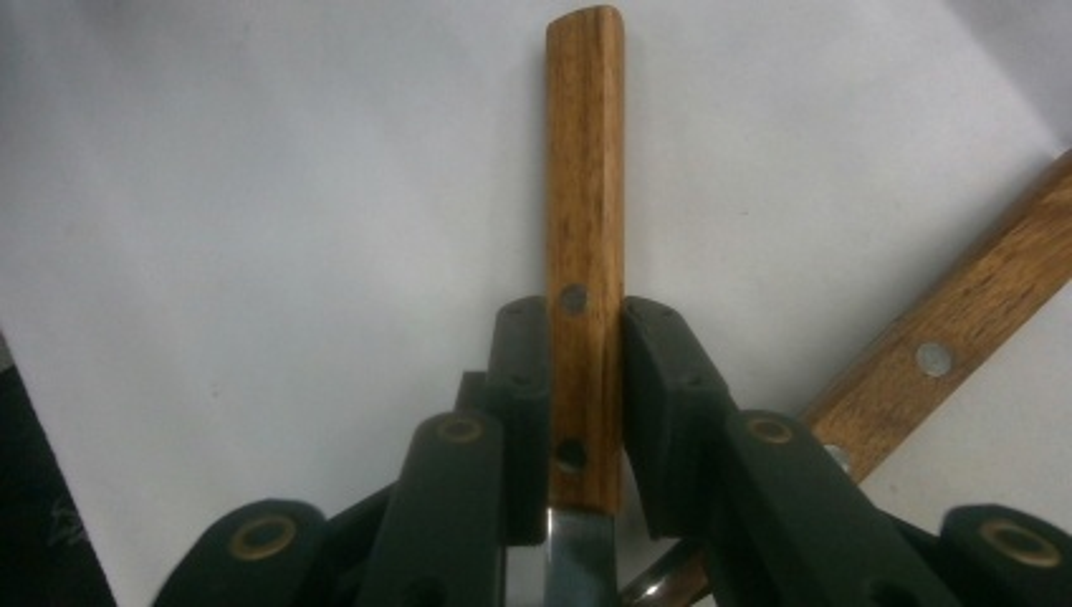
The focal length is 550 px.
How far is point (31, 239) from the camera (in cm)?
11.8
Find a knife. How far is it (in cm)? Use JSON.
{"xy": [582, 190], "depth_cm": 8.8}
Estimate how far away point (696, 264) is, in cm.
11.4
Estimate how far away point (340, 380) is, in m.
0.112
